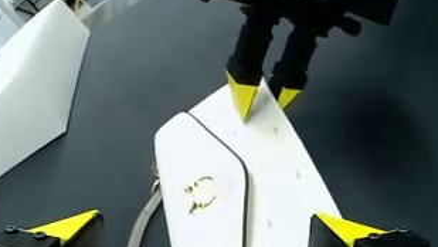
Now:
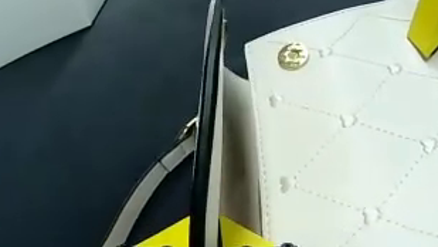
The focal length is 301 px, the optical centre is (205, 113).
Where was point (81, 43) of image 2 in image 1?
[63, 147]
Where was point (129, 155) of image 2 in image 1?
[118, 219]
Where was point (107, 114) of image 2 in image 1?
[96, 196]
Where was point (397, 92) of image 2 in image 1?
[245, 147]
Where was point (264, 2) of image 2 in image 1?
[181, 88]
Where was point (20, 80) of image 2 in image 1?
[23, 183]
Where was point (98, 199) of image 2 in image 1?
out of view
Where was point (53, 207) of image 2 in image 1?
out of view
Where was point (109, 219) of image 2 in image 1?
out of view
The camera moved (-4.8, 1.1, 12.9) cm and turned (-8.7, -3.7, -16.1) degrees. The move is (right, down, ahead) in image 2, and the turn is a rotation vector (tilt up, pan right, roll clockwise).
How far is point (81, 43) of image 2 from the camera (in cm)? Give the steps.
In image 1: (63, 147)
Lens distortion: too large to triangulate
Estimated depth ≈ 38.9 cm
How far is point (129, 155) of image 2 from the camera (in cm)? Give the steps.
In image 1: (118, 219)
Lens distortion: too large to triangulate
Estimated depth ≈ 23.4 cm
